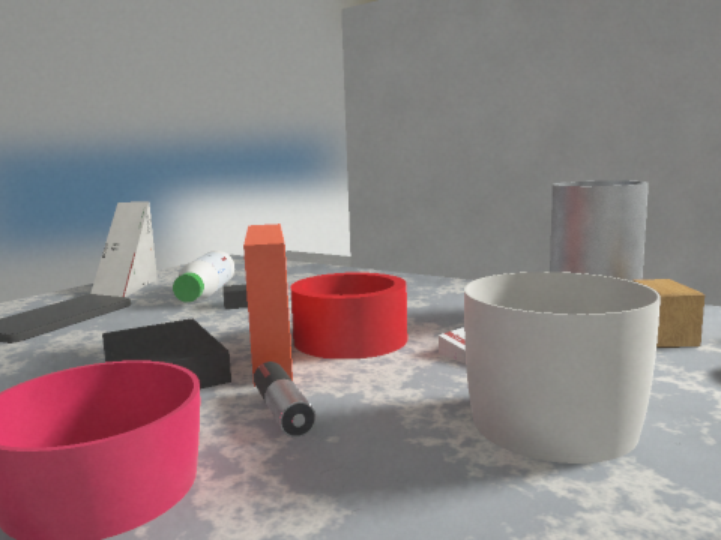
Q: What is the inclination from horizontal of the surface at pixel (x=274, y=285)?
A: Approx. 90 degrees.
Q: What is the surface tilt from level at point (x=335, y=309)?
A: Approx. 90 degrees.
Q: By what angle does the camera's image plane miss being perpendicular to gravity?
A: Approx. 79 degrees.
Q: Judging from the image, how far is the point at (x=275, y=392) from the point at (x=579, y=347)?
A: Approx. 16.7 centimeters.
